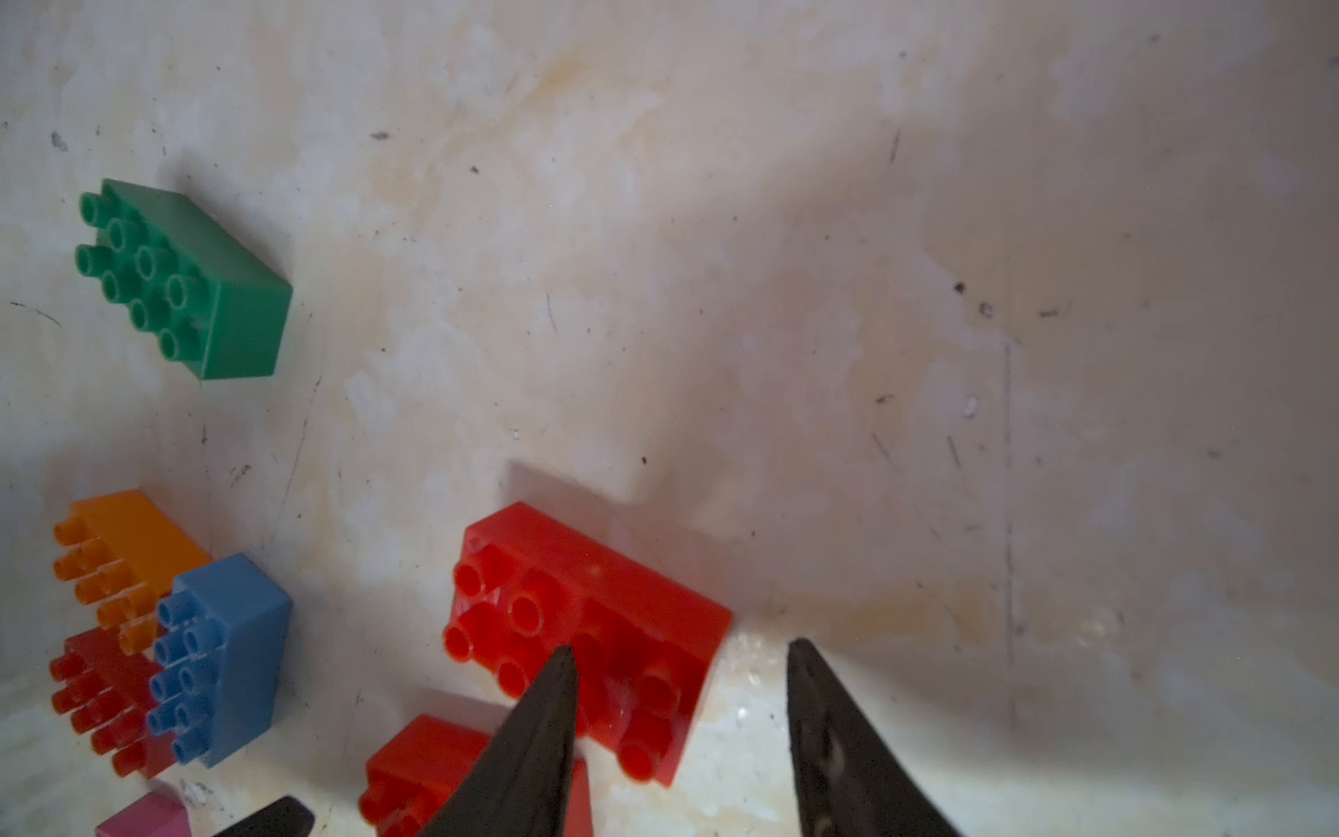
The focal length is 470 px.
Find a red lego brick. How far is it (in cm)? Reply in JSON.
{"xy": [546, 588], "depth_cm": 10.8}
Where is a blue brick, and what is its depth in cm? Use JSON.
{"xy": [225, 612], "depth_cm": 16.1}
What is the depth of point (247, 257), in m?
0.16
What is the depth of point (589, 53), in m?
0.11
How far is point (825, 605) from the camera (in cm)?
10.5
